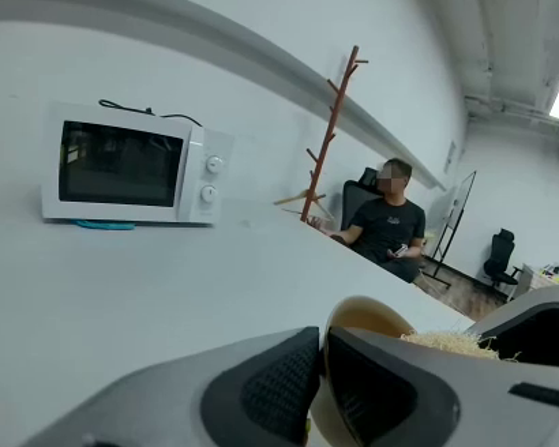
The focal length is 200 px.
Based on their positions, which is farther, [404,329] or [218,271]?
[218,271]

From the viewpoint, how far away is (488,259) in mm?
2234

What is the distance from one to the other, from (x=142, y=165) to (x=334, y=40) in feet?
3.63

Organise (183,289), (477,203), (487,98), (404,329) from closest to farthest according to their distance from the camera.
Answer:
(404,329) < (183,289) < (487,98) < (477,203)

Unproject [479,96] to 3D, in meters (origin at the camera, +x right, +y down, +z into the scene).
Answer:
(2.884, -2.004, 1.906)

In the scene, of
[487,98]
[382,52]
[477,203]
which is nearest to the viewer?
[382,52]

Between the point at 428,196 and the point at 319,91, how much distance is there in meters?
2.67

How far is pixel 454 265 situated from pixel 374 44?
3.65 m

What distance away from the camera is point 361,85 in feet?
3.51

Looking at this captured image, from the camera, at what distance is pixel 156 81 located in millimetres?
688

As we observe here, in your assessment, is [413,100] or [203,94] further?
[413,100]

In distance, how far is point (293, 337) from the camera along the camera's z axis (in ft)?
0.32

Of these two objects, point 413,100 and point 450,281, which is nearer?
point 413,100

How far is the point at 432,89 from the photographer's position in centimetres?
153.6

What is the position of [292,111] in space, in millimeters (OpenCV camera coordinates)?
(54, -621, 1062)

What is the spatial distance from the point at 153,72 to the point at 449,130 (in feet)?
10.62

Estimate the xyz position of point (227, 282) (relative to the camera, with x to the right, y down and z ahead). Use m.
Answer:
(-0.095, 0.105, 0.364)

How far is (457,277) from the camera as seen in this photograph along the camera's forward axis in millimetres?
2619

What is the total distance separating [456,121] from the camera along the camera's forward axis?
2184mm

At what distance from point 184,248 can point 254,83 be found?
2.825ft

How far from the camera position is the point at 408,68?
4.059 feet

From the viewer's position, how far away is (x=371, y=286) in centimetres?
45.3

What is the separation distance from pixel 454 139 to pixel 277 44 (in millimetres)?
3182
